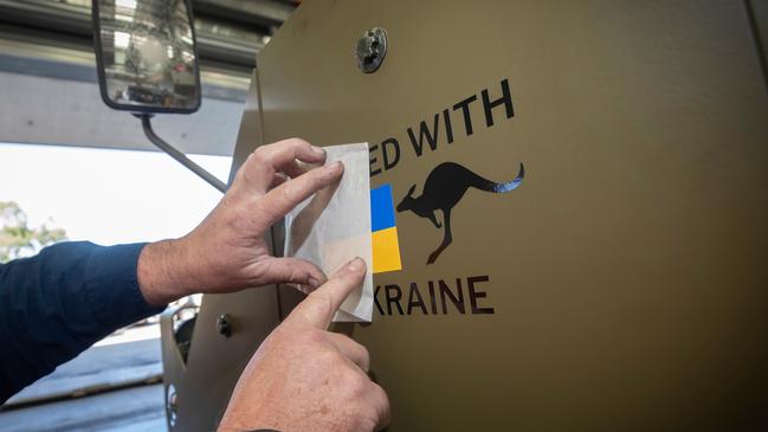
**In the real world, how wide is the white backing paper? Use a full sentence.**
The true width of the white backing paper is 8.8 centimeters.

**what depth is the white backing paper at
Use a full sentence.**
The white backing paper has a depth from the camera of 53.0 centimeters.

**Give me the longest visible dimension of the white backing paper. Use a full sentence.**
Along its longest axis, the white backing paper measures 18.3 centimeters.

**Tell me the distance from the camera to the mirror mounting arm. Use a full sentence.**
From the viewpoint of this photo, the mirror mounting arm is 79.8 centimeters away.

